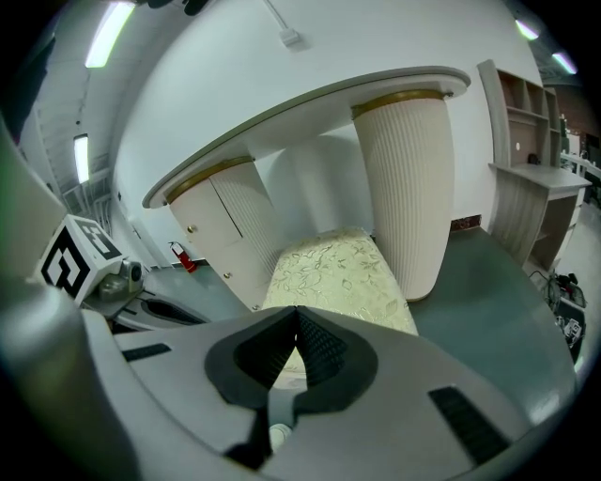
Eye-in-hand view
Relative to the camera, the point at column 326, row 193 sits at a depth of 0.789 metres.
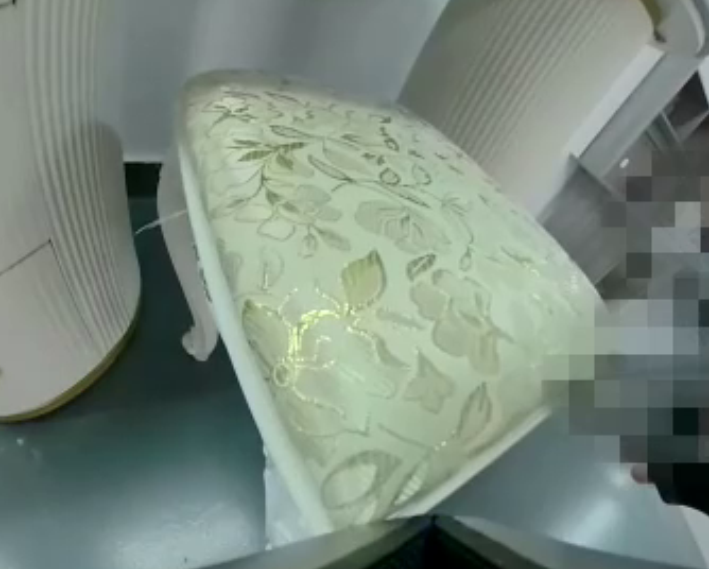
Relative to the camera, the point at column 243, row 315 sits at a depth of 0.120 metres.
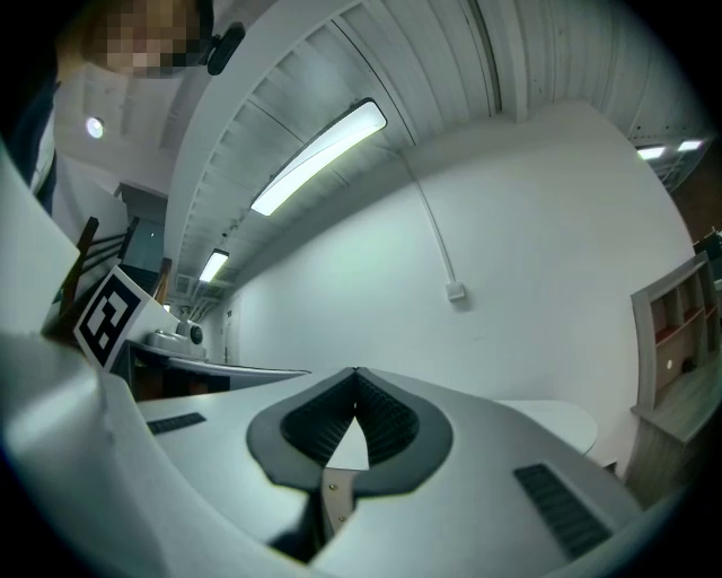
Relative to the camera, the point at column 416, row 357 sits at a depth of 0.886 metres.
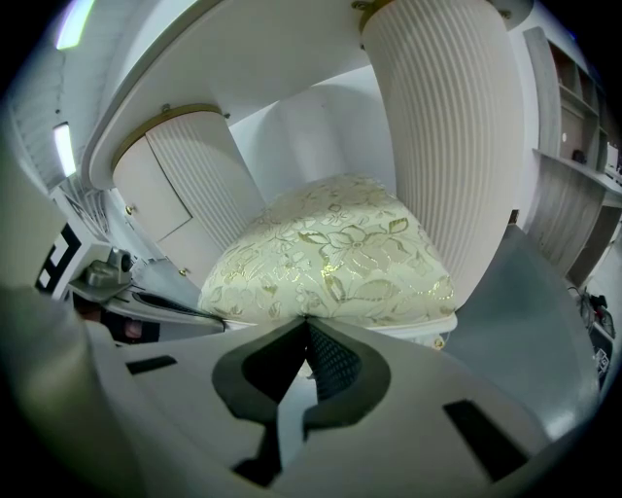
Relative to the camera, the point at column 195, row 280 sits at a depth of 0.375 metres.
